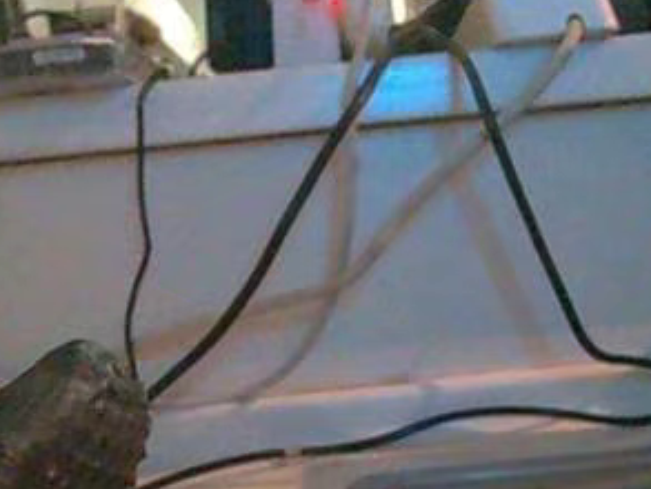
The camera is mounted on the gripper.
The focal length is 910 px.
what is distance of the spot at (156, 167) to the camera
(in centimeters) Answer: 54.8 centimeters
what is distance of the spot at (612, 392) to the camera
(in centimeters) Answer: 55.9 centimeters
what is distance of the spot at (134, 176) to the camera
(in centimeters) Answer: 54.8 centimeters
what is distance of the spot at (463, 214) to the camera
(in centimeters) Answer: 54.8 centimeters
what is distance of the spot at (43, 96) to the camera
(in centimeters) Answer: 53.6 centimeters
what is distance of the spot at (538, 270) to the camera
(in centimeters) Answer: 55.4 centimeters
